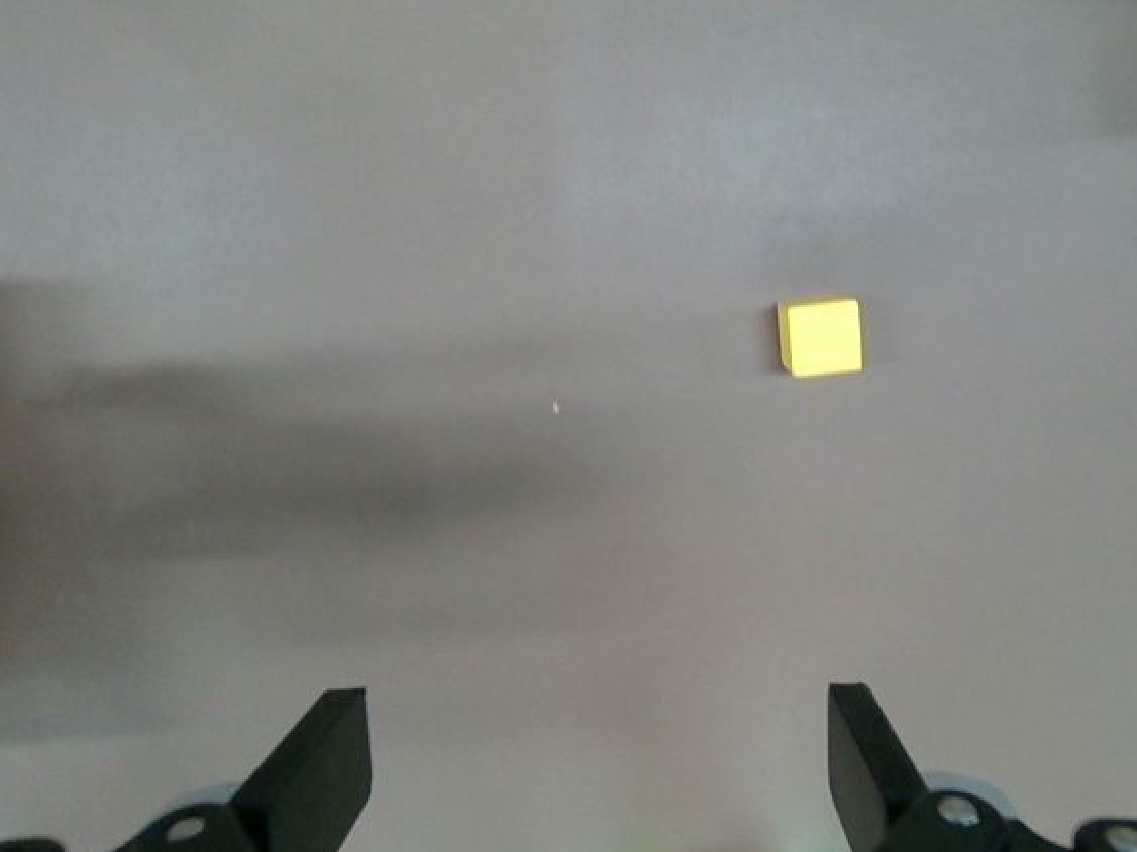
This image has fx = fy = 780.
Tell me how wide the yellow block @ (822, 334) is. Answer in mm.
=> Measured across, the yellow block @ (822, 334) comes to 58 millimetres.
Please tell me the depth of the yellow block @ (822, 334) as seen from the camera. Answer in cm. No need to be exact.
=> The depth of the yellow block @ (822, 334) is 55 centimetres.
